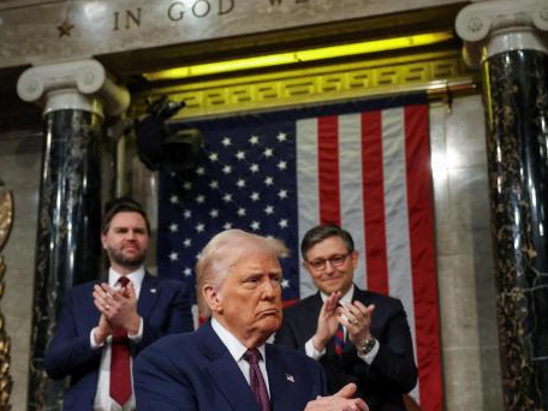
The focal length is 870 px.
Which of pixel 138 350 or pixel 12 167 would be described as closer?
pixel 138 350

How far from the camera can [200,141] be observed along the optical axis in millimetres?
7466

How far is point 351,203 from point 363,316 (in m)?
3.50

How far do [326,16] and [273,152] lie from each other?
1.35 metres

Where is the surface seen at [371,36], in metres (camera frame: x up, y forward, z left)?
(1.35, 6.96, -0.78)

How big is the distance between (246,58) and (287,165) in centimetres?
97

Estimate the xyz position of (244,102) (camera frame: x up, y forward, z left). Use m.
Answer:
(0.91, 7.75, 0.26)

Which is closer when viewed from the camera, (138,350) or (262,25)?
(138,350)

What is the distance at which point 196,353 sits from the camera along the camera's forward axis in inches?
104

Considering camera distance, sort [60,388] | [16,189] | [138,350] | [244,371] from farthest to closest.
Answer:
[16,189] → [60,388] → [138,350] → [244,371]

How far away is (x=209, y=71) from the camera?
782 cm

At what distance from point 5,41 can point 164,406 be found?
18.1ft

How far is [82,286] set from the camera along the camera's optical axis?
4788 mm

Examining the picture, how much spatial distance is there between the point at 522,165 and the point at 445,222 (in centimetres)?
127

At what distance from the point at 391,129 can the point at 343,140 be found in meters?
0.41

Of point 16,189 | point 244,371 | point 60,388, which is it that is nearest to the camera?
point 244,371

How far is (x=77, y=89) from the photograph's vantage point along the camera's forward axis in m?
7.03

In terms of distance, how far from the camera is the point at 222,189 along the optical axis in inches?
294

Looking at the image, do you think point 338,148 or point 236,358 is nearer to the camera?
point 236,358

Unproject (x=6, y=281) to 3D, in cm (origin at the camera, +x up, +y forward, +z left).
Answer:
(-69, 793, 241)

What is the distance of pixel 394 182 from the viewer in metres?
7.05

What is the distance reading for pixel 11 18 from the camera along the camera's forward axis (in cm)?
736

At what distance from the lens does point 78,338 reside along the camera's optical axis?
440 cm
